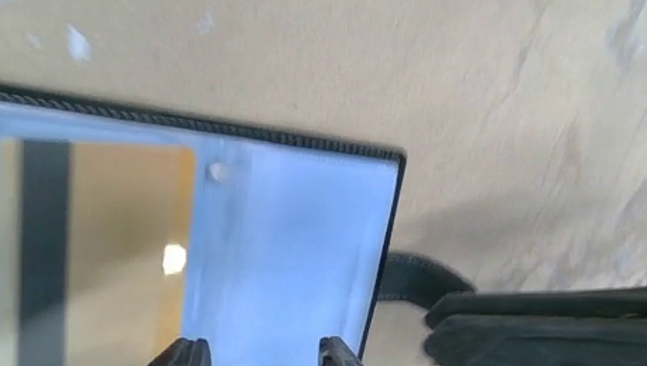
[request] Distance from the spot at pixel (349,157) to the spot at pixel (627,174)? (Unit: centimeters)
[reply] 21.4 cm.
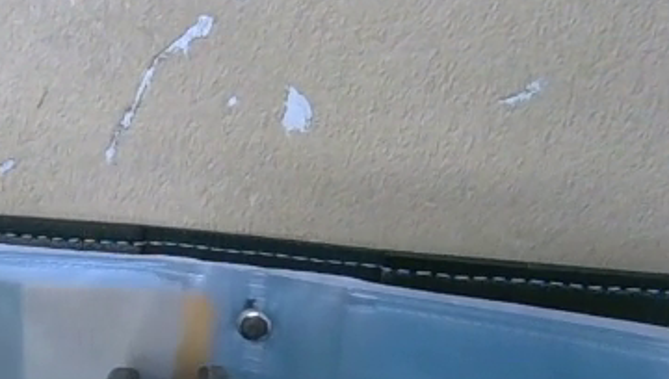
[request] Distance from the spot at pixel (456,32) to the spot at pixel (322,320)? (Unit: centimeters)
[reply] 5.3 cm.
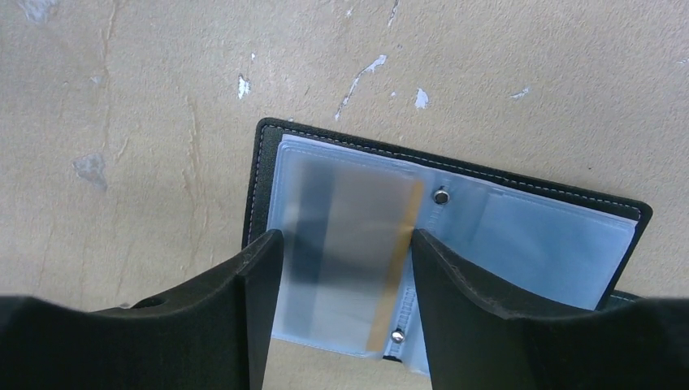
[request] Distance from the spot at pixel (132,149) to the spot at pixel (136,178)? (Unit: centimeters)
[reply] 1.3 cm.
